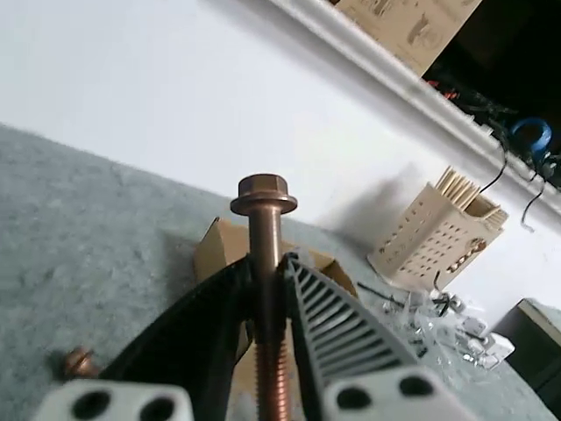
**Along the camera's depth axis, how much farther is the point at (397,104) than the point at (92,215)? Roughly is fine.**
20 cm

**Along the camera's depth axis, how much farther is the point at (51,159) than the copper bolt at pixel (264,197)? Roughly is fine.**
28 cm

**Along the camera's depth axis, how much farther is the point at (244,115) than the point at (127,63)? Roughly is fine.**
8 cm

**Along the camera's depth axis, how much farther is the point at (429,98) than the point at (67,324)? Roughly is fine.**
29 cm

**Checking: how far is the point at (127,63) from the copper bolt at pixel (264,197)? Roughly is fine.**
37 cm

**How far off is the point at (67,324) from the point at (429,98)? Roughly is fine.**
49 cm

